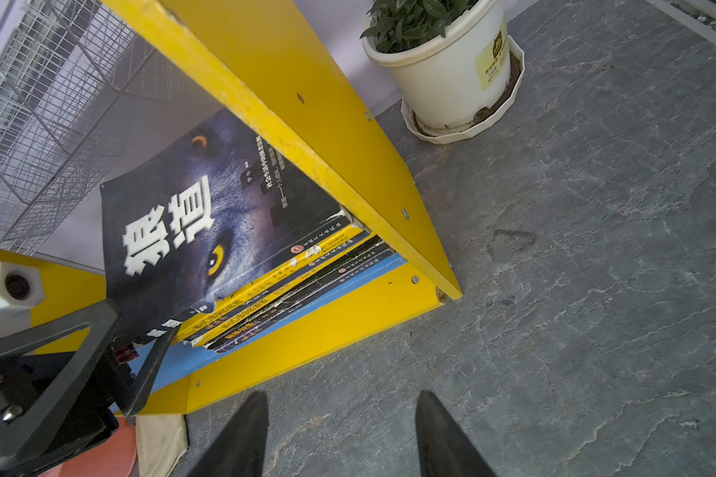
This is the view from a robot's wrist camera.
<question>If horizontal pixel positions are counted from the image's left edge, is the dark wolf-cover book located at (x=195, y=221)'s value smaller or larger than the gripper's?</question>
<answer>smaller</answer>
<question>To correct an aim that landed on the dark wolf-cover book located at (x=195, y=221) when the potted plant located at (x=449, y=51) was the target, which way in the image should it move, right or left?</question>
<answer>right</answer>
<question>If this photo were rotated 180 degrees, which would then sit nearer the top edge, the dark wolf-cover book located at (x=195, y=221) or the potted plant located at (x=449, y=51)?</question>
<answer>the dark wolf-cover book</answer>
